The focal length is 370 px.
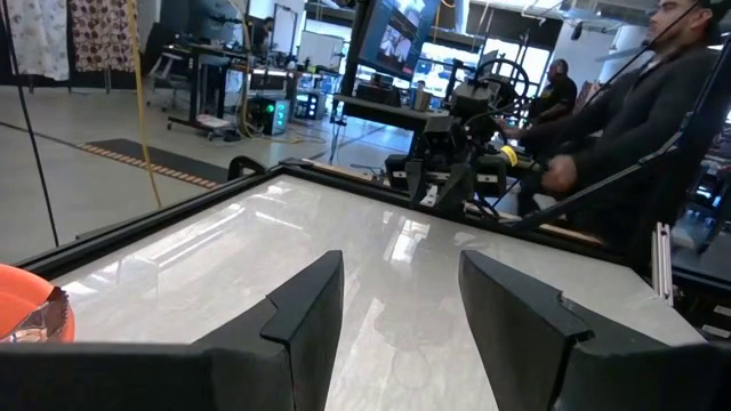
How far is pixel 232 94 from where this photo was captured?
4434 millimetres

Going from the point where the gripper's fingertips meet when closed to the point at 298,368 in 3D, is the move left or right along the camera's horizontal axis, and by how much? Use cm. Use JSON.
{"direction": "left", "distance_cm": 2.2}

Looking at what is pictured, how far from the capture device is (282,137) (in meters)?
4.872

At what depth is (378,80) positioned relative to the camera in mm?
1512

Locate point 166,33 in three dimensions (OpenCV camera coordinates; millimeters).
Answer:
(-2161, -1879, 3913)

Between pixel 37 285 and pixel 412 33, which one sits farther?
pixel 412 33

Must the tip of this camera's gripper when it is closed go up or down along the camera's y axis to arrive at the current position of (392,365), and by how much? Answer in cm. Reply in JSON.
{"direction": "down", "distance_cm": 12.1}

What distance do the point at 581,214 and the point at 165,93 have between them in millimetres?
5081

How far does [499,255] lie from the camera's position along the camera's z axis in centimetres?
62.7

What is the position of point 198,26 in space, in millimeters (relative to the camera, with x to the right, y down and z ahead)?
(-1838, -1971, 3956)

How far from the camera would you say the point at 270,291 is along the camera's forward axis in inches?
15.60

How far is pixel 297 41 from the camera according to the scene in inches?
177.52

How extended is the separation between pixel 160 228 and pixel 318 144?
4.427 meters

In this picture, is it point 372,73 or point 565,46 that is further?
point 565,46

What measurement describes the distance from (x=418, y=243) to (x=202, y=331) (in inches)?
14.31

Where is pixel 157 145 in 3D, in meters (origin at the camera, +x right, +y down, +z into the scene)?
(-2.023, -0.613, 3.516)

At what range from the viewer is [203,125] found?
4.104 meters

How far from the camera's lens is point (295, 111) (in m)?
4.885

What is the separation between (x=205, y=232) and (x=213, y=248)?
1.73 inches

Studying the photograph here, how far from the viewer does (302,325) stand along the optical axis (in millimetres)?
64

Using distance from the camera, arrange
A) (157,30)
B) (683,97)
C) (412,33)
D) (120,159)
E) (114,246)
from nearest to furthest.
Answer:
(114,246) < (683,97) < (412,33) < (120,159) < (157,30)

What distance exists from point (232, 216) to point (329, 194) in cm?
23.1

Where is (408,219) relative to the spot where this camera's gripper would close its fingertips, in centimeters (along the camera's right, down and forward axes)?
(6.4, 0.0, 58.7)

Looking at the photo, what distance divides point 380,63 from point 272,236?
1.164 m

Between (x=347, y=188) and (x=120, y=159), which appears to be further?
(x=120, y=159)

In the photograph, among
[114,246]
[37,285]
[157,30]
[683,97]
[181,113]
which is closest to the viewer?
[37,285]

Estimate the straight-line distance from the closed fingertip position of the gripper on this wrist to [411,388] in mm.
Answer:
242
